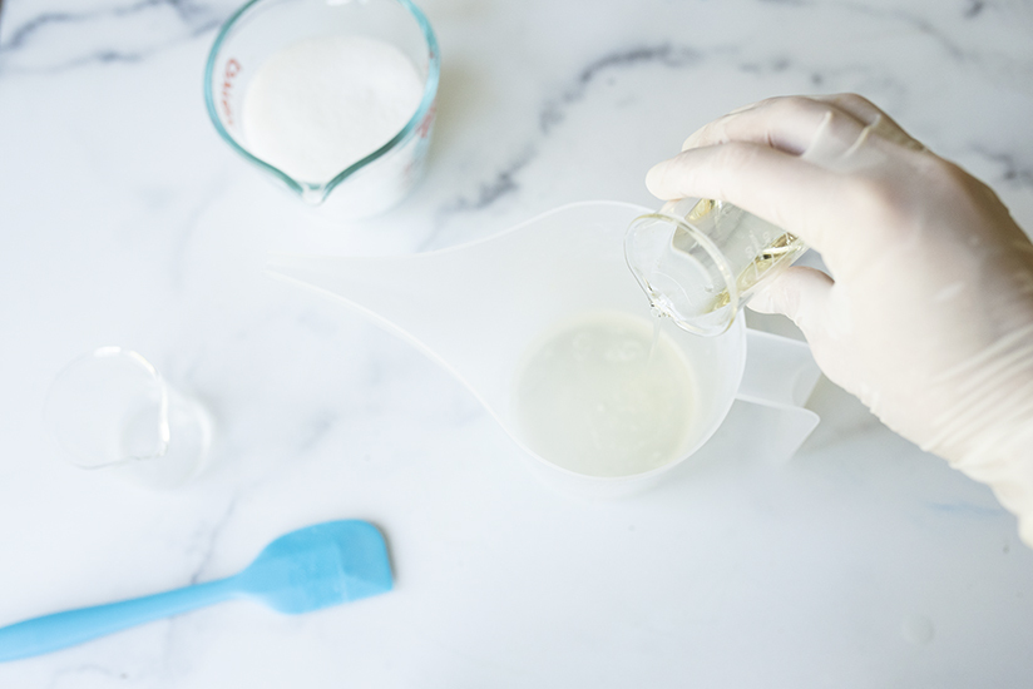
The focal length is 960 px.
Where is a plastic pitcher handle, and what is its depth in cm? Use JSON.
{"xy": [780, 388], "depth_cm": 40.5}
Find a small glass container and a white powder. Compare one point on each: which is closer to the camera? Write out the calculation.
Small glass container: pixel (705, 261), depth ≈ 39.7 cm
White powder: pixel (329, 104), depth ≈ 46.0 cm
Comparison: 39.7 < 46.0
Closer: small glass container
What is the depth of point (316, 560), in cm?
44.6
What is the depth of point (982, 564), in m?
0.440
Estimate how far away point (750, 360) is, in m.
0.404
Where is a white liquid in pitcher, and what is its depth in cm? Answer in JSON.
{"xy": [606, 396], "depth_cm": 48.4}
